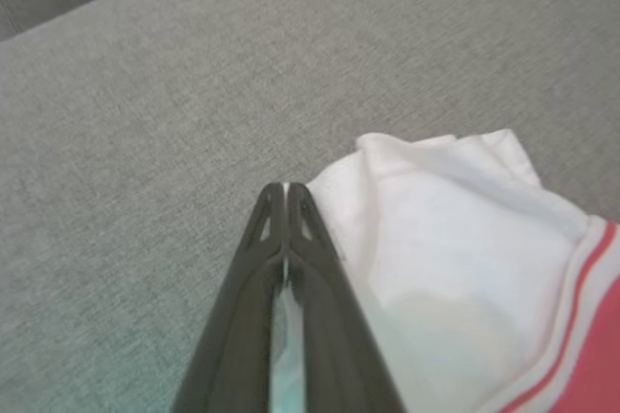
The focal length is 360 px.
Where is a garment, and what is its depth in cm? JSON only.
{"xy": [483, 264], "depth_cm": 11.1}
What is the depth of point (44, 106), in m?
0.127
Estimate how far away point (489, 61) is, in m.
0.148
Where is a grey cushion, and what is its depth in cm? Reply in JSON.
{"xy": [454, 9], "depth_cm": 15.7}
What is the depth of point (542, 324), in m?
0.108
